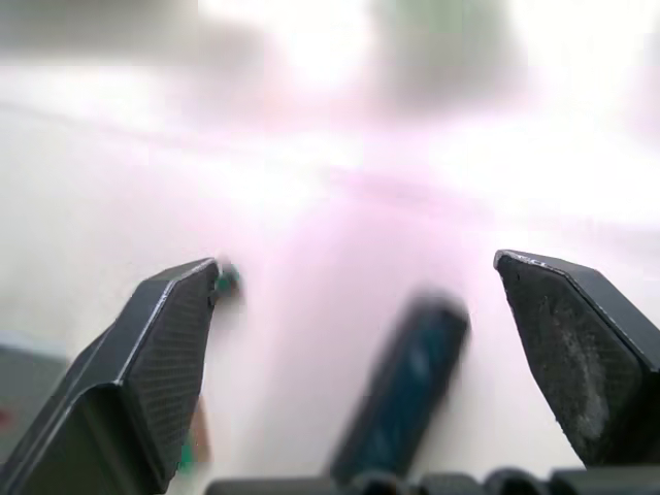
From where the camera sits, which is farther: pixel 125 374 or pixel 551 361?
pixel 551 361

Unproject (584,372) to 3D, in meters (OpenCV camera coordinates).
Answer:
(0.044, 0.022, 0.069)

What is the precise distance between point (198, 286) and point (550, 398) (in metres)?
0.077

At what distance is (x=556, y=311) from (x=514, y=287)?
0.74 inches

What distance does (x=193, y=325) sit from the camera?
84 mm

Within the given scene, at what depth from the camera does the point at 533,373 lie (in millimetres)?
87

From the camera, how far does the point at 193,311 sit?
85mm

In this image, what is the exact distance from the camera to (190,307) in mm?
82

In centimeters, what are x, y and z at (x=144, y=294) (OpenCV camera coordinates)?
(-3.4, 0.9, 7.3)

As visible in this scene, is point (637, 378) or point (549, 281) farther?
point (549, 281)

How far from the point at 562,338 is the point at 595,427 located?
0.051ft

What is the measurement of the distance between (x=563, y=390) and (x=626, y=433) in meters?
0.014

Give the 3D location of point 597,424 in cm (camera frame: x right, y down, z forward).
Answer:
(4.5, 3.0, 6.7)

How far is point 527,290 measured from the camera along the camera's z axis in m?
0.090

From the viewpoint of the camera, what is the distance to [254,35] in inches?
12.41

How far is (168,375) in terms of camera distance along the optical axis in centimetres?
7.0

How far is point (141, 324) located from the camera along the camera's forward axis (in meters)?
0.066

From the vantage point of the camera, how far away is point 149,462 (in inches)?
2.55

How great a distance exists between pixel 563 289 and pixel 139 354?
75 mm
